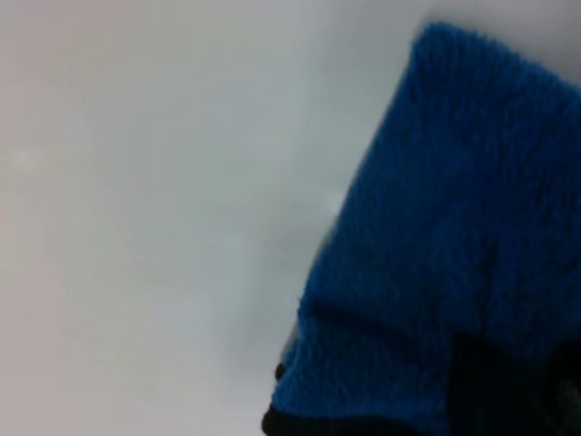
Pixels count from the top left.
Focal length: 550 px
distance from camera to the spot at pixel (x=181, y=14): 12.3 cm
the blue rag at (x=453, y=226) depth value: 12.2 cm
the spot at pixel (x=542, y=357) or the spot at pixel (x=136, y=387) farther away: the spot at pixel (x=136, y=387)
